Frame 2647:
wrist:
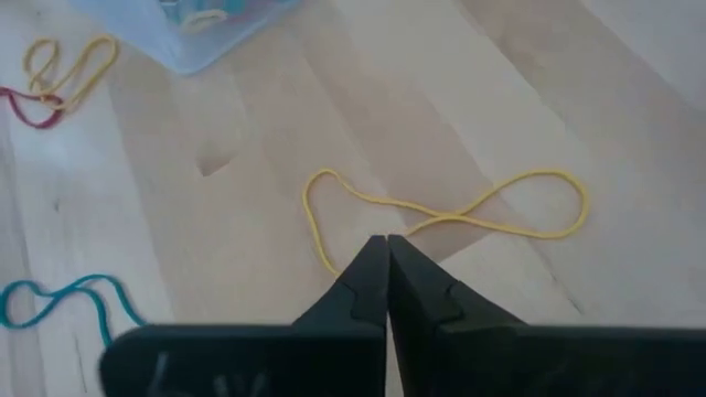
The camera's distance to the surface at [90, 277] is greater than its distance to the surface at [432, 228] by 4.6 centimeters.
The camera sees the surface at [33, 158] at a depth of 27.2 centimeters.
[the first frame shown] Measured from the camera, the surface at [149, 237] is 22.4 centimeters away.
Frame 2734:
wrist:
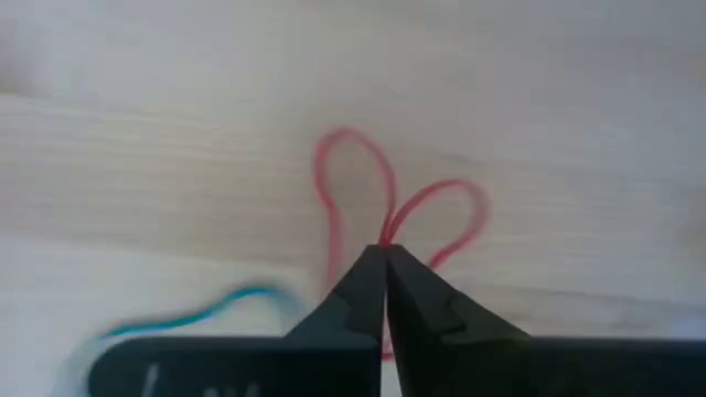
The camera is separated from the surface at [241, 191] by 12.2 centimeters.
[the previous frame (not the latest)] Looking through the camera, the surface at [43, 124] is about 27.9 centimeters away.
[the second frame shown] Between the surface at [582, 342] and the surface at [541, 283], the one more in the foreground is the surface at [582, 342].
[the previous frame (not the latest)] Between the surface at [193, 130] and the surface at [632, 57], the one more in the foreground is the surface at [632, 57].
